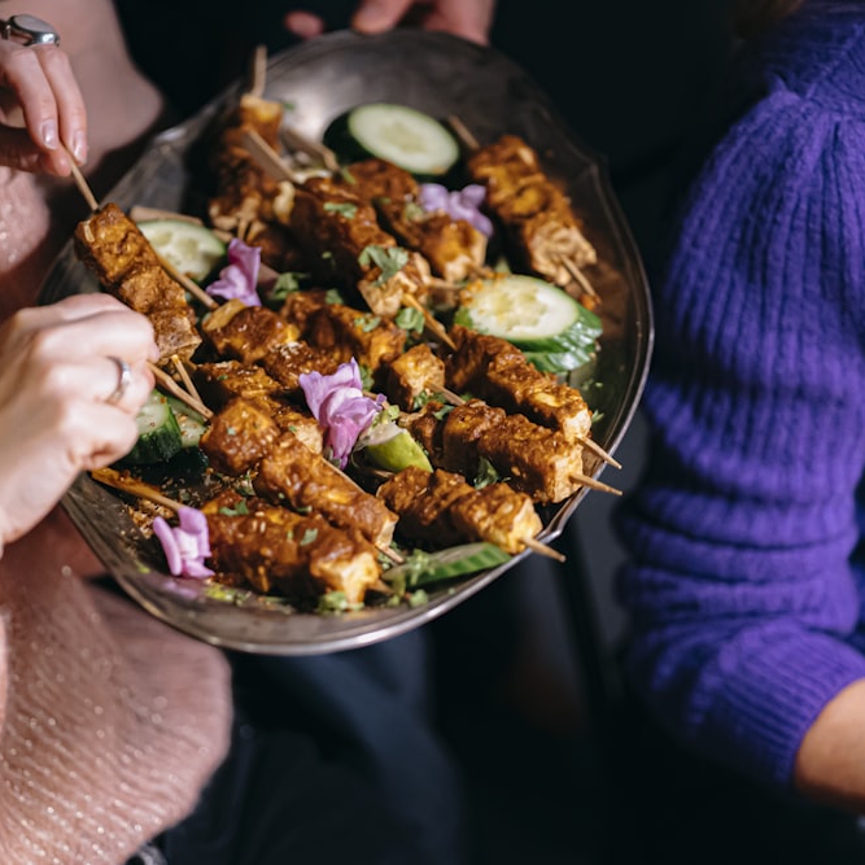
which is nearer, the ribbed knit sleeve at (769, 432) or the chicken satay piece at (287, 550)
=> the chicken satay piece
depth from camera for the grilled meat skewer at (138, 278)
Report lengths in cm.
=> ~87.6 cm
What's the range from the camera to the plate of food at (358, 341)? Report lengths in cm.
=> ~88.7 cm
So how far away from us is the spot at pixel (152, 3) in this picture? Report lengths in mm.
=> ~1189 mm
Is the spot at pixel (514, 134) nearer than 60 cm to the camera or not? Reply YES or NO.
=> NO
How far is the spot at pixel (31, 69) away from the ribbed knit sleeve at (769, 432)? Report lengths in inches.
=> ~17.5 in
